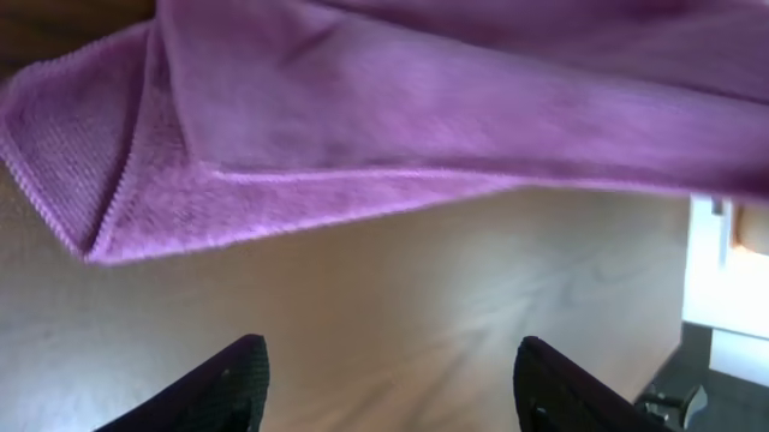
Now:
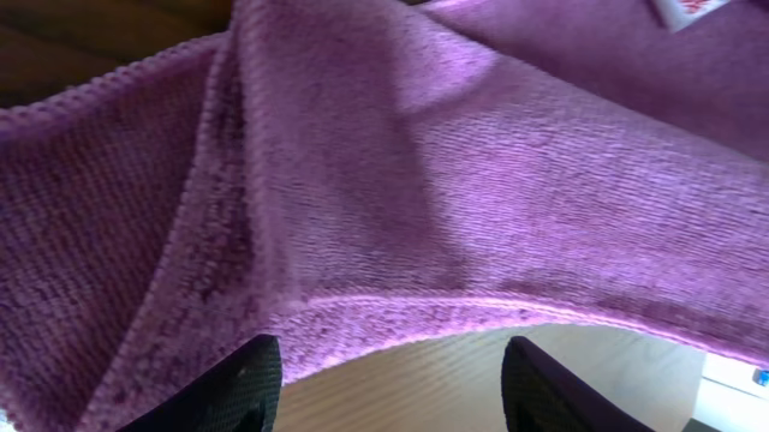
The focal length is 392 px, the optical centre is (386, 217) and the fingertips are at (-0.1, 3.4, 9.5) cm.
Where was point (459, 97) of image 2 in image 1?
[317, 42]
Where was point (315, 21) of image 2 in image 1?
[210, 6]
